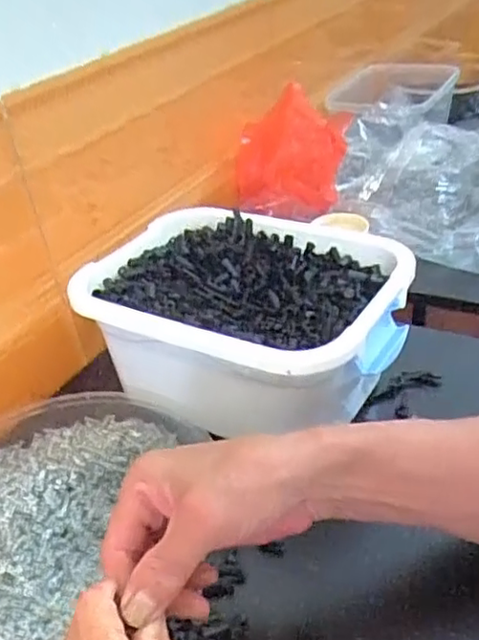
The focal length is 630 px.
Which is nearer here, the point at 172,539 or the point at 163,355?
the point at 172,539

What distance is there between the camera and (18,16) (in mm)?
1168

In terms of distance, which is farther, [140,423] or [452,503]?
[140,423]

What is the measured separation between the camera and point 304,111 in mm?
727

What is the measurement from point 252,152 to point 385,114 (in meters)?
0.27

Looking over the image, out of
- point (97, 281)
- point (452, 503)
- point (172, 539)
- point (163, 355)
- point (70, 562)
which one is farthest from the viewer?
point (97, 281)

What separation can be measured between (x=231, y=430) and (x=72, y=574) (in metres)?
0.17

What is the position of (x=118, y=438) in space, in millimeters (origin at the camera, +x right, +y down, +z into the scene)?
(-96, 94, 489)

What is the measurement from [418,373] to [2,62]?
1111mm

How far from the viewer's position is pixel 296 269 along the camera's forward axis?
561 mm

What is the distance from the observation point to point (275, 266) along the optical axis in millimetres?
571

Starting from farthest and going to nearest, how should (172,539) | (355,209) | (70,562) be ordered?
(355,209) > (70,562) > (172,539)

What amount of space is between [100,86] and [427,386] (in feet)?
1.38

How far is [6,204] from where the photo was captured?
1.732 ft

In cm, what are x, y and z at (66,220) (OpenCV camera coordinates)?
(-16.2, -9.2, 60.5)

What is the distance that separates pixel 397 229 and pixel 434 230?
1.90 inches

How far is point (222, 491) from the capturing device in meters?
0.30

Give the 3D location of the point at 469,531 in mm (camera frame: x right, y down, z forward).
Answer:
(138, 127, 364)

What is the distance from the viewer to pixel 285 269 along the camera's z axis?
1.859ft

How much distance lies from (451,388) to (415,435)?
0.23 m

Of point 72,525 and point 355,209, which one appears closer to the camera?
point 72,525

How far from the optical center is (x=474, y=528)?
1.184 ft

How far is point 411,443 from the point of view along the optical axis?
1.150ft
